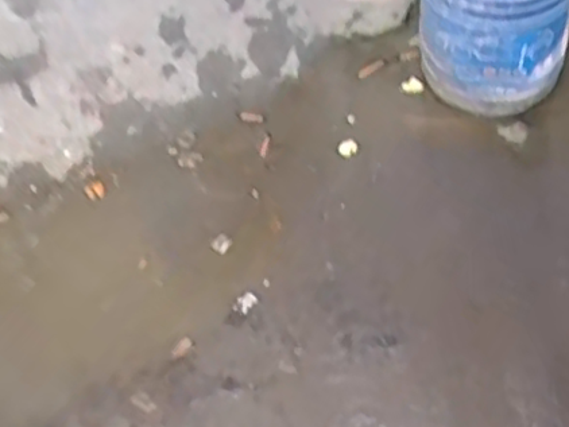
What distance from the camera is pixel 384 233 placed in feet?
4.567

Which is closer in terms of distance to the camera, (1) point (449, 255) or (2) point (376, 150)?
(1) point (449, 255)

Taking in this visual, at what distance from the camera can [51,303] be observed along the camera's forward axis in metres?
1.455

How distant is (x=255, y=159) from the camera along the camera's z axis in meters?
1.531

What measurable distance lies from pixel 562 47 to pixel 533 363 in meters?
0.563

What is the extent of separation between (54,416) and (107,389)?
0.085 m

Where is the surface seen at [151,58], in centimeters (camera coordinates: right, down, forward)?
(-24.8, -29.7, 164.2)

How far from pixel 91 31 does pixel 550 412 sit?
112.7cm

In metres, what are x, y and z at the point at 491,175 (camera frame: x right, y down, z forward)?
(0.368, -0.067, 1.427)

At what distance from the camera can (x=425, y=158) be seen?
57.82 inches

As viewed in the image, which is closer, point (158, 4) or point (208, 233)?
point (208, 233)

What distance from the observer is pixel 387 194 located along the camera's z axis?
56.37 inches

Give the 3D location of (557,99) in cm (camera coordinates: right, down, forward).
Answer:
(52.1, -22.1, 151.4)

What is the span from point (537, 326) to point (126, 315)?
0.675 meters

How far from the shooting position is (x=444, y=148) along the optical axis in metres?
1.485

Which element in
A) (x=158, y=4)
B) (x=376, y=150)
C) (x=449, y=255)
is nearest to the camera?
(x=449, y=255)

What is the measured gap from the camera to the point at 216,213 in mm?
1489

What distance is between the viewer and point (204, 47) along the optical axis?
1.650 meters

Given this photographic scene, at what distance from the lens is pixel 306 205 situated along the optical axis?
147.0cm

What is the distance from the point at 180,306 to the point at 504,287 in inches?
21.14

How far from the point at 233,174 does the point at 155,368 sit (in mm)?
374

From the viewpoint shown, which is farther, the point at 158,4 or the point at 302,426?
the point at 158,4

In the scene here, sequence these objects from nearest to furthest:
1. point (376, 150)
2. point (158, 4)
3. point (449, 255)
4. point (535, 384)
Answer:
point (535, 384) → point (449, 255) → point (376, 150) → point (158, 4)
